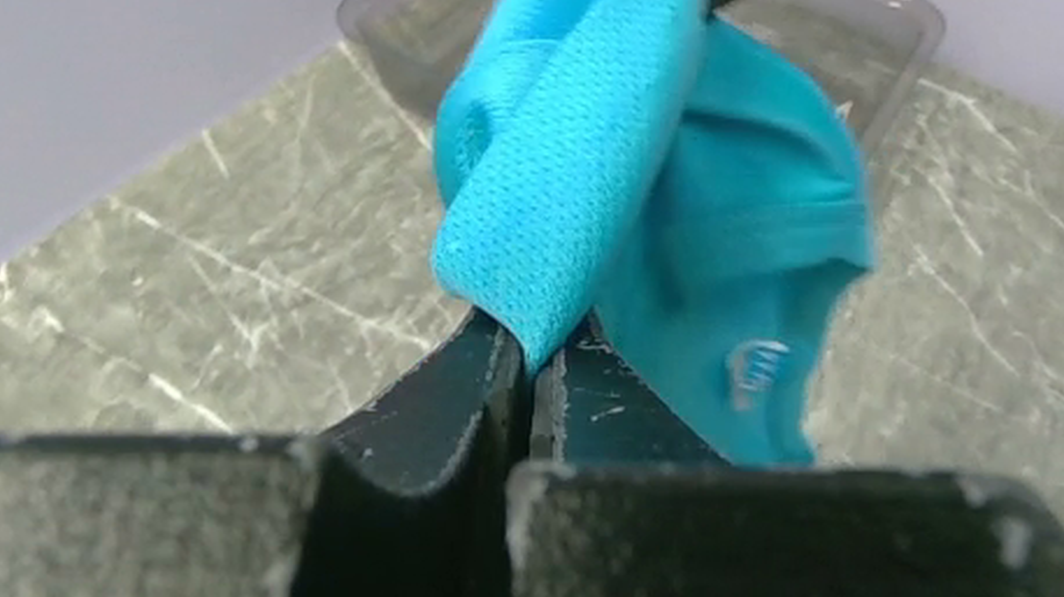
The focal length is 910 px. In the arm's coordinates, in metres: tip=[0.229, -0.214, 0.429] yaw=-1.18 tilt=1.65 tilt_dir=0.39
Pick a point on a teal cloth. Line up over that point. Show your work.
Teal cloth: pixel (644, 173)
Going straight down, the gripper lands at: (546, 288)
Error right in the picture ≈ 0.014 m
Error up in the picture ≈ -0.002 m
Picture right, in the arm's axes = (cos(yaw), sin(yaw)) = (cos(-1.18), sin(-1.18)) = (0.381, -0.925)
Picture up, in the arm's axes = (-sin(yaw), cos(yaw)) = (0.925, 0.381)
Move = error right × picture right + error up × picture up = 0.014 × (0.381, -0.925) + (-0.002) × (0.925, 0.381) = (0.003, -0.014) m
Goal = tip + move = (0.229, -0.214) + (0.003, -0.014) = (0.232, -0.228) m
Length of the move = √(0.003² + (-0.014)²) = 0.014 m
Lined up before the move (within 0.02 m)? 0.014 < 0.02, so yes
